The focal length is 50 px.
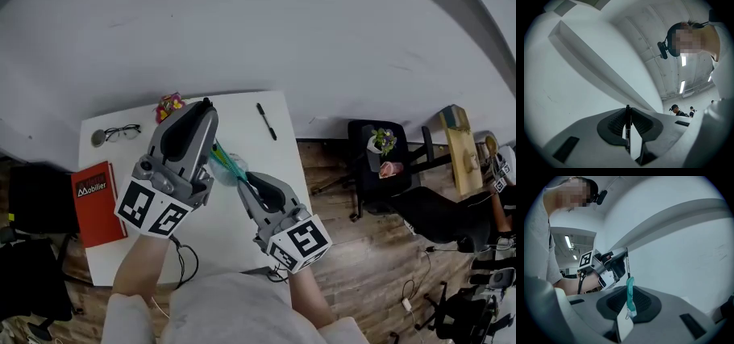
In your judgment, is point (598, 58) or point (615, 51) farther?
point (615, 51)

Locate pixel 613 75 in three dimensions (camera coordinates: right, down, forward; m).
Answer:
(-0.141, -0.080, 0.473)

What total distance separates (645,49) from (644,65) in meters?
0.605

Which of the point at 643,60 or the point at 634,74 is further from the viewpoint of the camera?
the point at 643,60

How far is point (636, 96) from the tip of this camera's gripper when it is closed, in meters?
0.613

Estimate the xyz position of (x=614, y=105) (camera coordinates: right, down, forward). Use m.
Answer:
(-0.151, 0.233, 0.496)

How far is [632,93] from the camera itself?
65.0 centimetres

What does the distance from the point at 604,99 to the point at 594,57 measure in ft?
1.274

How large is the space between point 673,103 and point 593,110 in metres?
5.169

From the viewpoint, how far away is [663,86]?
105.28 inches

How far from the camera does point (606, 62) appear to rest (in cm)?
37.2

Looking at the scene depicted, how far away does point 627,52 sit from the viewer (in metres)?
0.842

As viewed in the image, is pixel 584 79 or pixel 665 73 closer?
pixel 584 79

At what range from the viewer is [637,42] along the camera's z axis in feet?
4.605

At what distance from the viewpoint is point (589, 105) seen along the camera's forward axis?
31.4 centimetres

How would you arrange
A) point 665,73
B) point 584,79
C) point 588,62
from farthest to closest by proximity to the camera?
point 665,73 → point 588,62 → point 584,79

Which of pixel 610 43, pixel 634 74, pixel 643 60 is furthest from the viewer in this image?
pixel 643 60

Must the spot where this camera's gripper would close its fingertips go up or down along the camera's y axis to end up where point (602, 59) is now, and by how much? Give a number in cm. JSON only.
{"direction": "up", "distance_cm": 25.3}

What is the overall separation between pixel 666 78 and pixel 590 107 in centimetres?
307.1

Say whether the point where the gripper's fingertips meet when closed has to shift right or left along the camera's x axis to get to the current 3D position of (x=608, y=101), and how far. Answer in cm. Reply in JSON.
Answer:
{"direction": "left", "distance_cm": 20.5}

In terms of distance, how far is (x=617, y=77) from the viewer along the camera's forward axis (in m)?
0.480

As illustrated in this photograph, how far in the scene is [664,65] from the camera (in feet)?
6.061

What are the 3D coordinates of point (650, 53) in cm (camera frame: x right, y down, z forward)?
(83.2, -113.7, 159.3)

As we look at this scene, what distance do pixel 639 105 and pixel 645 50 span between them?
5.949 feet

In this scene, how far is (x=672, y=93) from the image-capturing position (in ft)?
9.952

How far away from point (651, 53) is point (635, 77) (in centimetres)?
156.0

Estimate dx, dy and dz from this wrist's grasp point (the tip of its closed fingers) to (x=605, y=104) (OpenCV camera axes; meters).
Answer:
(-0.227, 0.143, 0.313)
